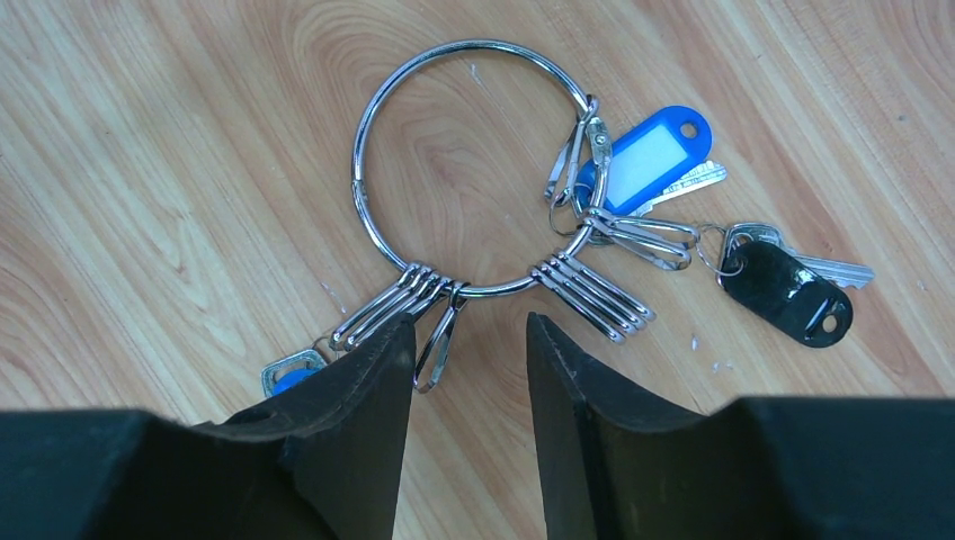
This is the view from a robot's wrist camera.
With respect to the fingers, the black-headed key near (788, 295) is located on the right.
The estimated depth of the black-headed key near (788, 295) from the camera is 16 cm.
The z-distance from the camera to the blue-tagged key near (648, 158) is 16 cm.
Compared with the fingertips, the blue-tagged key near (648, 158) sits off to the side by 6 cm to the right.
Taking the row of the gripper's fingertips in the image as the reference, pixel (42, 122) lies above it.
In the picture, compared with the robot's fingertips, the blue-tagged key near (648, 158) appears higher.
